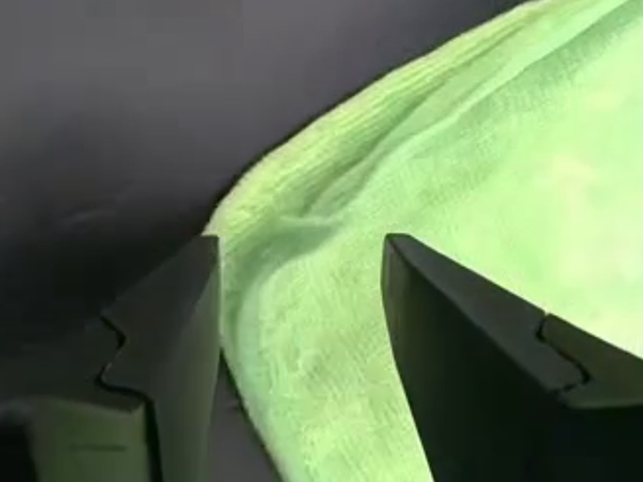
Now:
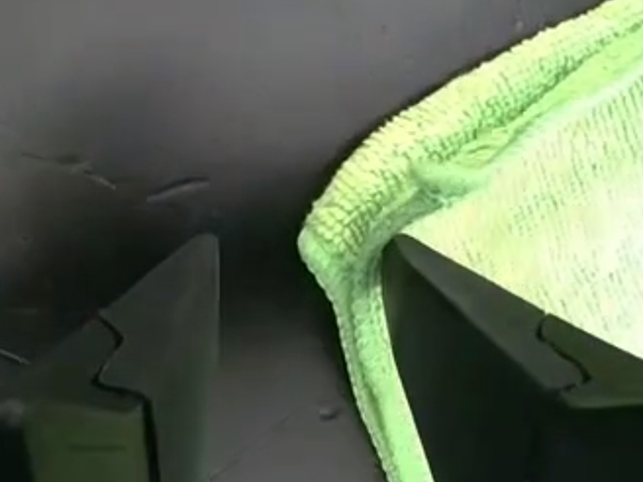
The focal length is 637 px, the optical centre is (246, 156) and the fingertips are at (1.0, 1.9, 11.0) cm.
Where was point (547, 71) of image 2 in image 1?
[399, 105]
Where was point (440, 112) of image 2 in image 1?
[303, 150]
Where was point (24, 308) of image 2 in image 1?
out of view
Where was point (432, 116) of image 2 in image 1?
[296, 154]
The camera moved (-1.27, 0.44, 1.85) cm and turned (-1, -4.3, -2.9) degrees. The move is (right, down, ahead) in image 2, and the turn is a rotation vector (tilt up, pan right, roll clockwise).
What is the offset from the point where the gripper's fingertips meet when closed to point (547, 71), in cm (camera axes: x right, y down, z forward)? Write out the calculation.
In image 1: (399, 105)
Lens distortion: small
Without the rotation = (399, 105) rotated by (1, 4.3, 2.9) degrees = (454, 102)
Parallax in x = 454 - 547 = -93 px
Pixels from centre = 454 - 246 = 208 px
Depth = (focal length * move right - pixels from centre * move ahead) / parallax = (637 * (-1.27) - 208 * 1.85) / (-93) = (-808.99 - 384.8) / (-93) = -1193.79 / (-93) = 12.8 cm
Right of the camera = (x - centre x) * depth / focal length = (547 - 246) * 12.8 / 637 = 6.0 cm
Down from the camera = (y - centre y) * depth / focal length = (71 - 156) * 12.8 / 637 = -1.7 cm
Offset = (right, down, depth) - fingertips = (6.0, -1.7, 12.8) - (1.0, 1.9, 11.0) = (5.0, -3.6, 1.8) cm
Is that point where the fingertips would close? no
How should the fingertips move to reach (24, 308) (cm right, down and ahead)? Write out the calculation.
In image 1: out of view, so can't triangulate
Estimated depth: about 12.3 cm
Right of the camera = (x - centre x) * depth / focal length = (24 - 246) * 12.3 / 637 = -4.3 cm
Down from the camera = (y - centre y) * depth / focal length = (308 - 156) * 12.3 / 637 = 2.9 cm
Offset = (right, down, depth) - fingertips = (-4.3, 2.9, 12.3) - (1.0, 1.9, 11.0) = (-5.3, 1.0, 1.3) cm
Is that point where the fingertips would close? no
